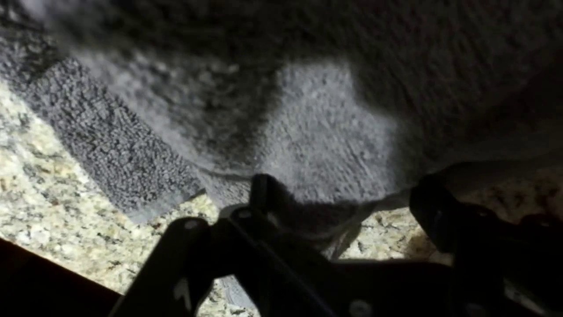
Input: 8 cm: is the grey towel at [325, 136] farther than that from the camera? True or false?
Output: true
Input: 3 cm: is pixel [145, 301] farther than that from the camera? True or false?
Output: true
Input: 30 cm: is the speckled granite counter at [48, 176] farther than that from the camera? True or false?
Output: false
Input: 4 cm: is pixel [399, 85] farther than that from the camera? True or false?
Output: true
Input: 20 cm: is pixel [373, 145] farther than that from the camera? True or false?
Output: false
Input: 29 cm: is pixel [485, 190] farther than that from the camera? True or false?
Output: false
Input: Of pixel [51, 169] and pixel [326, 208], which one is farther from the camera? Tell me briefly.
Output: Farther: pixel [51, 169]
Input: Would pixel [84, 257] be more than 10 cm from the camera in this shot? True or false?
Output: true
